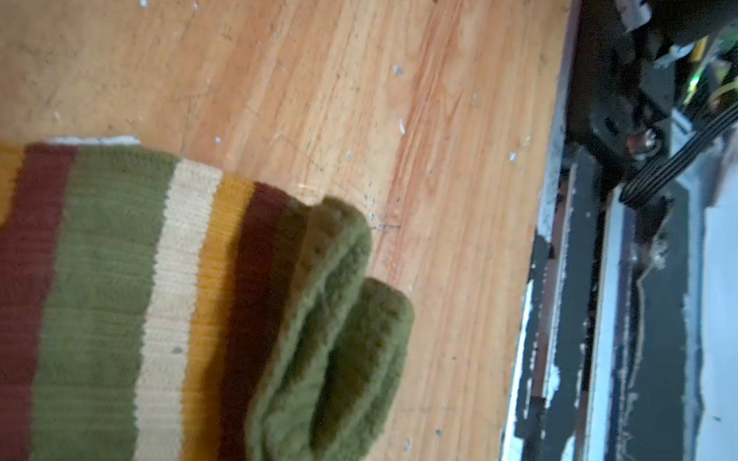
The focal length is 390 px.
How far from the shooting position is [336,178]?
12.0 cm

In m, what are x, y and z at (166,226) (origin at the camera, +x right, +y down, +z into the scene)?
(-0.046, -0.001, 0.083)

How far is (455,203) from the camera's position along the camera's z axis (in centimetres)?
14.6

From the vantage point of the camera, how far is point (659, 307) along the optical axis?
0.696 ft

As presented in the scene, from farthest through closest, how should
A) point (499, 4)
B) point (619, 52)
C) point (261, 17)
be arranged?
point (619, 52) > point (499, 4) > point (261, 17)

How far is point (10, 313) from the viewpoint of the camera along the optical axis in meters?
0.06

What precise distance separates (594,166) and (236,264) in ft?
0.60

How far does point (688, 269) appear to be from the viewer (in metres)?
0.24

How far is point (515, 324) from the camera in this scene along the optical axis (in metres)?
0.15

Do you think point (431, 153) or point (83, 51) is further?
point (431, 153)

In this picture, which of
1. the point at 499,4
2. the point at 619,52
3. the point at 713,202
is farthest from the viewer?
the point at 713,202

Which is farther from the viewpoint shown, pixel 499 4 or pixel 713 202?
pixel 713 202

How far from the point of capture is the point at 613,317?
193mm

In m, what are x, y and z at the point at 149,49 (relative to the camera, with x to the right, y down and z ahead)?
(-0.056, -0.043, 0.095)

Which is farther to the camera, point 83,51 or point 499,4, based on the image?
point 499,4

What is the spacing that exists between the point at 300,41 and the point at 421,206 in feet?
0.20

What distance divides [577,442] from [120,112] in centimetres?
19.3

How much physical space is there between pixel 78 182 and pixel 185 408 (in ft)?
0.16

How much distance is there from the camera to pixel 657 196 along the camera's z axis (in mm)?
221

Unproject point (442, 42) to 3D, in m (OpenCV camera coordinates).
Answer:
(0.026, -0.065, 0.158)

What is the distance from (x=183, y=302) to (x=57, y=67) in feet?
0.19

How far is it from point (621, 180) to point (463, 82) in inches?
4.21

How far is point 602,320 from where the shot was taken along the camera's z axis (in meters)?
0.19
